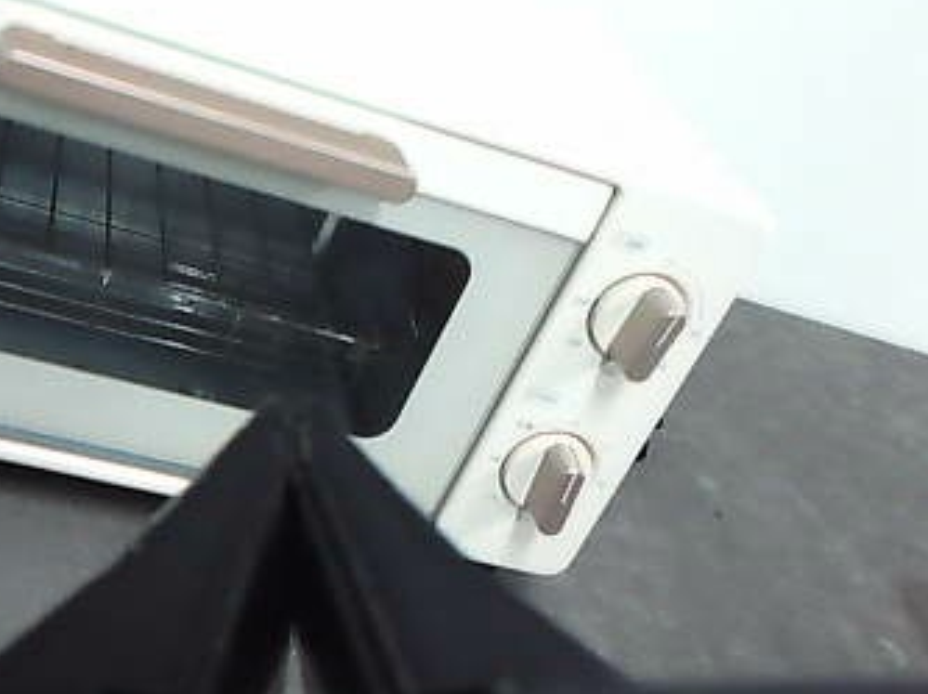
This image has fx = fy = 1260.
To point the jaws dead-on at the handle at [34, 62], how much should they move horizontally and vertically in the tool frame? It's 3.0 inches left and 0.9 inches down in the gripper's frame.
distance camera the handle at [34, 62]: Estimated at 14.5 inches.
